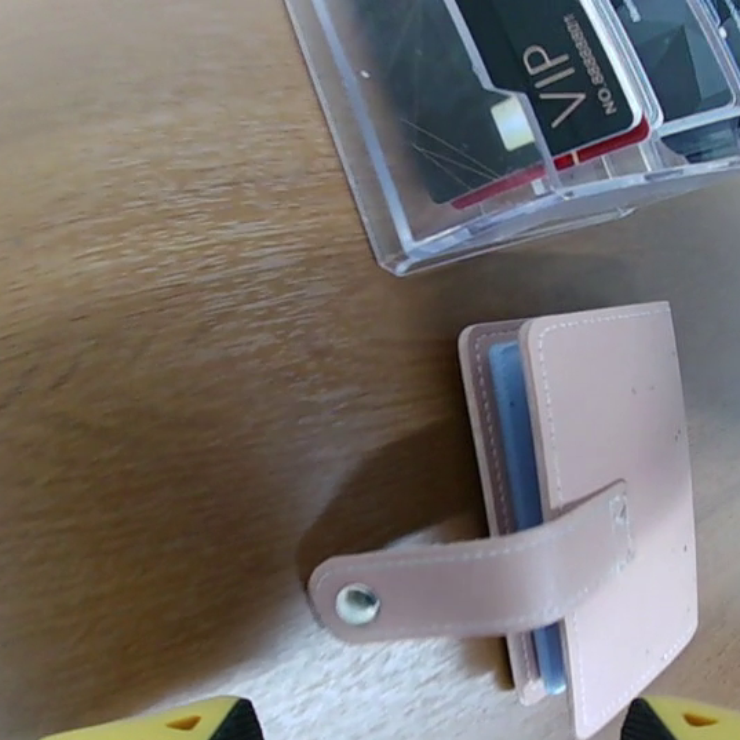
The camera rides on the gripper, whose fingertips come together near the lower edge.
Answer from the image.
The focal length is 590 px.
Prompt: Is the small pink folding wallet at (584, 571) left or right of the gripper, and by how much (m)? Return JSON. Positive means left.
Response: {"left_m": -0.026}

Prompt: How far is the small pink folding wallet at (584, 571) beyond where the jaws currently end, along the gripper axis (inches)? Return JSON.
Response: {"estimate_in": 1.3}

